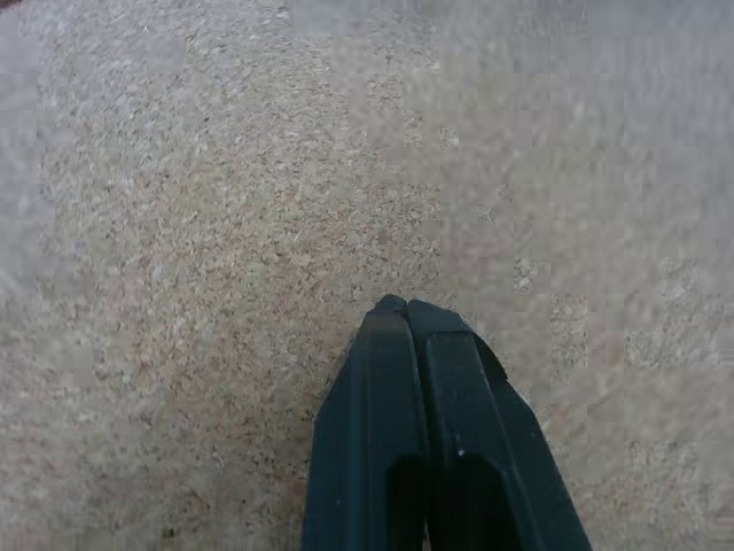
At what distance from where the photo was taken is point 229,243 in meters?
0.118

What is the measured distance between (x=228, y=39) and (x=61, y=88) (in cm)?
5.7

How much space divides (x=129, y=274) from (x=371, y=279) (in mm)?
60

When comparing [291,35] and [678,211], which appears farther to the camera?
[291,35]

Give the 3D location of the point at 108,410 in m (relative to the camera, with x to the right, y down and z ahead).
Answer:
(-0.055, 0.028, 0.095)

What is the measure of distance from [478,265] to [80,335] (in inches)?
3.84

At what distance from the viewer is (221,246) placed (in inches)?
4.62

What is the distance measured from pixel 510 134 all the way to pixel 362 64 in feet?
0.187

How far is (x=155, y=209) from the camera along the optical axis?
0.400ft

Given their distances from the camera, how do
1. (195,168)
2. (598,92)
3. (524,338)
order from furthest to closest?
1. (598,92)
2. (195,168)
3. (524,338)

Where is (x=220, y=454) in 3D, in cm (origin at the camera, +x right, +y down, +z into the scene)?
(-3.0, 3.6, 9.2)

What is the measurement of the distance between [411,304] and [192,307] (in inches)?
2.05

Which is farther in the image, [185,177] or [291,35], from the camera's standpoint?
[291,35]

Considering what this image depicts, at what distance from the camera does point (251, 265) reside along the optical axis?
0.115 meters

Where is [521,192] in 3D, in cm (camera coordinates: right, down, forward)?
(4.5, -2.5, 13.3)

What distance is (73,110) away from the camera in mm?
139

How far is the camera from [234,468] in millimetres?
91

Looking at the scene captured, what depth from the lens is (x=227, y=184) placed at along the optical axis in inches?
5.03

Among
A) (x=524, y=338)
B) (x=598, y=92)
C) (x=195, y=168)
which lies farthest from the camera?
(x=598, y=92)

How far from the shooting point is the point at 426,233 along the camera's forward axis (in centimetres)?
12.3

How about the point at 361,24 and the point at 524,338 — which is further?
the point at 361,24

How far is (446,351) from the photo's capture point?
7.3 centimetres

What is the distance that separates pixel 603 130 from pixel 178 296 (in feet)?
0.460
